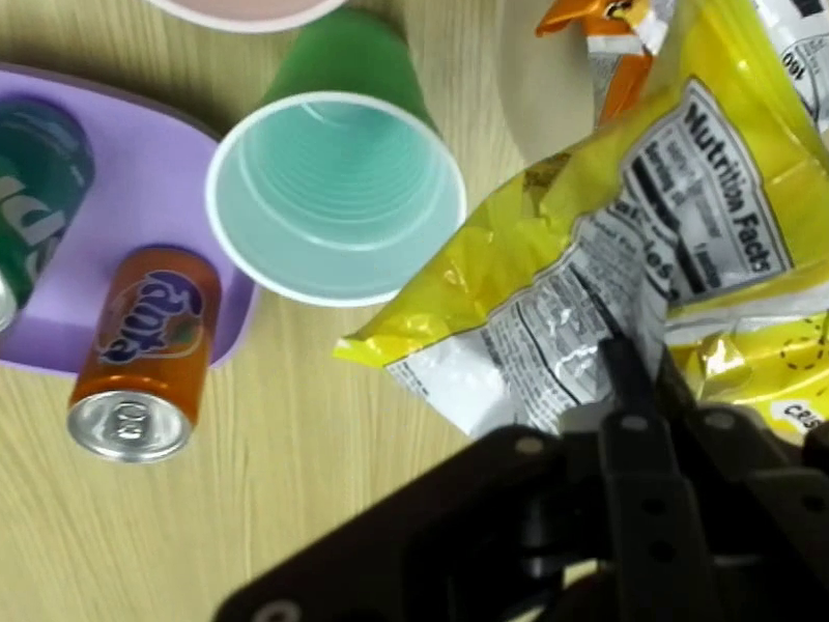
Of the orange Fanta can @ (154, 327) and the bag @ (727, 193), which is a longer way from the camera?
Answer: I think the orange Fanta can.
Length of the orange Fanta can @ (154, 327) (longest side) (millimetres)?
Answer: 119 mm or so.
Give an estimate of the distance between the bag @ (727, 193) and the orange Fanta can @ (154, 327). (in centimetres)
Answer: Just about 31.1 cm.
